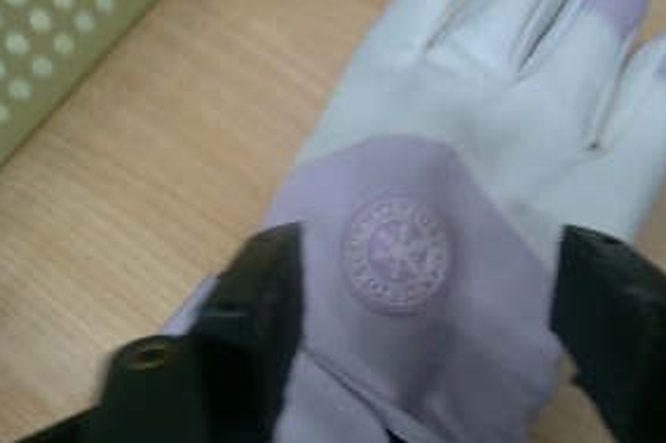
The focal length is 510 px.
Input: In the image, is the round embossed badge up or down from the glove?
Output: down
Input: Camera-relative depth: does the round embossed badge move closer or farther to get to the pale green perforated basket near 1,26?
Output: farther
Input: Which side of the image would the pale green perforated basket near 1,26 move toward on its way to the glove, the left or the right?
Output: right
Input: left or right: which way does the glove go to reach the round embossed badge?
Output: left
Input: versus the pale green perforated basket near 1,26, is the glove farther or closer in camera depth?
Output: closer
